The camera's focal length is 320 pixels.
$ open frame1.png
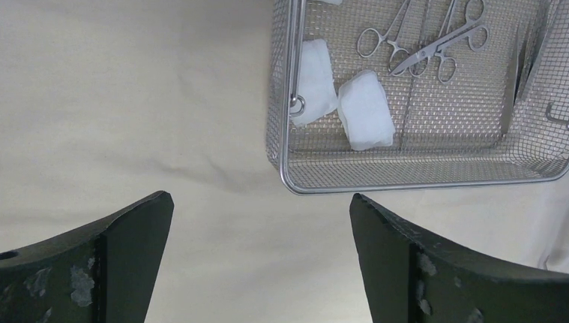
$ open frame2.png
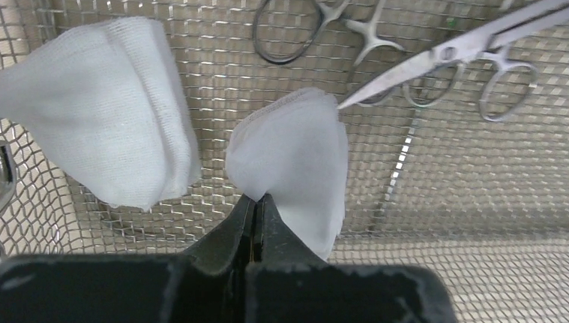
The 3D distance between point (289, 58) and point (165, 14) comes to 47 millimetres.
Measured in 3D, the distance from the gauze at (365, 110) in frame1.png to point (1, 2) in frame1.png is 311 millimetres.
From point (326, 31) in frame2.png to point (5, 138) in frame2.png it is 124 millimetres.
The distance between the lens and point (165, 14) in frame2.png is 112 millimetres.
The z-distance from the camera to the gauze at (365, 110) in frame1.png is 327 millimetres.
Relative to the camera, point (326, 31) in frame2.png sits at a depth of 124 millimetres.
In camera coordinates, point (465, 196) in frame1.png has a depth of 435 millimetres.
